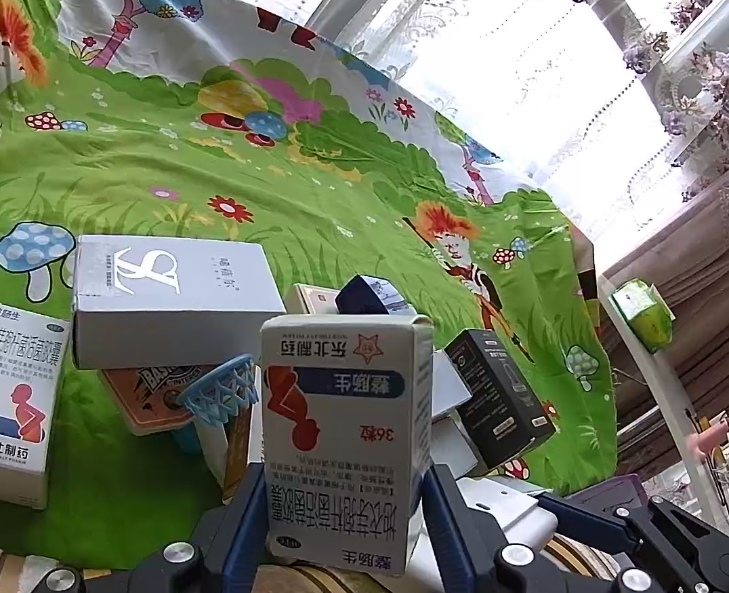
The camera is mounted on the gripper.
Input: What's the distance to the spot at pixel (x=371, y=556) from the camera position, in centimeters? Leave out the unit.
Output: 9.3
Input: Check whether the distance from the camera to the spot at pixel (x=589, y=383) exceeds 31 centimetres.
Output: Yes.
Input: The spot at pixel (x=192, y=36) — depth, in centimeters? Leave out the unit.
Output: 41.6
